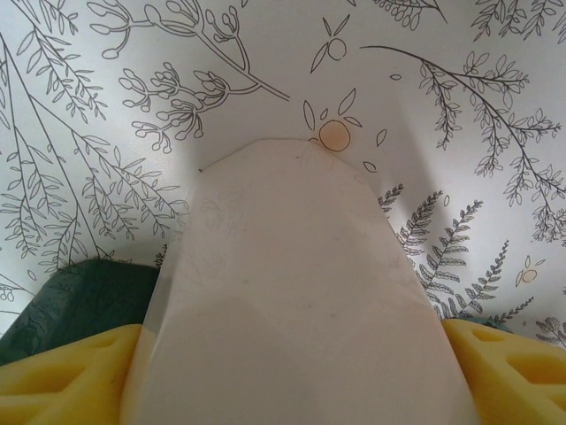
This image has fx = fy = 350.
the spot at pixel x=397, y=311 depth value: 3 in.
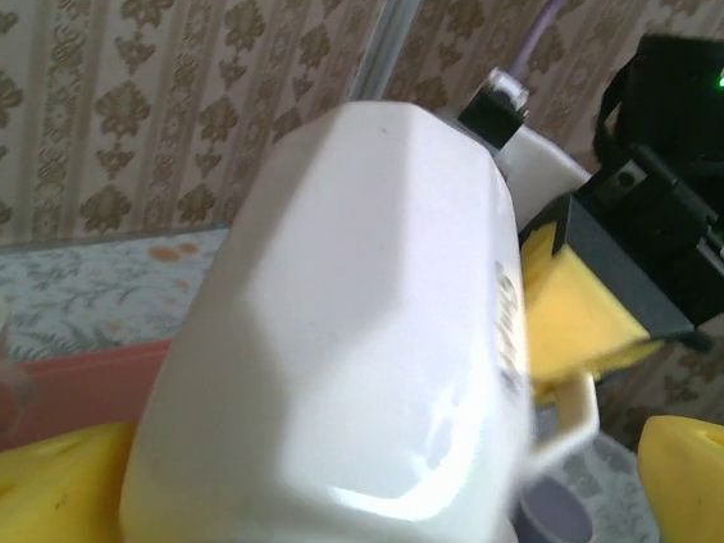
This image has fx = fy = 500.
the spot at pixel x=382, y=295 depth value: 3 in.
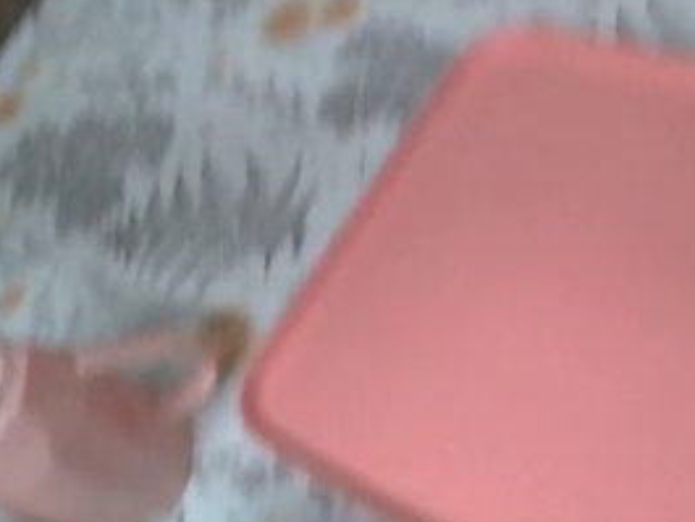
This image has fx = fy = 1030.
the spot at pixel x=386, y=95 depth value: 24 in.
